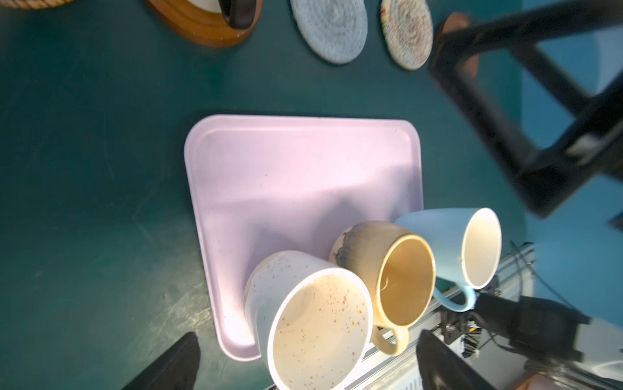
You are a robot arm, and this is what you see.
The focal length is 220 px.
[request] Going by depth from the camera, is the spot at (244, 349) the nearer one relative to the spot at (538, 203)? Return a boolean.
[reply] False
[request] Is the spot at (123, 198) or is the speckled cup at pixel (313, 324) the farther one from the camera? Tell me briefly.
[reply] The speckled cup at pixel (313, 324), I'd say.
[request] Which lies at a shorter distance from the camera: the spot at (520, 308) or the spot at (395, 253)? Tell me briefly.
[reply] Looks like the spot at (395, 253).
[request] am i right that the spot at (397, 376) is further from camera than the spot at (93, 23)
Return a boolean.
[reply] True
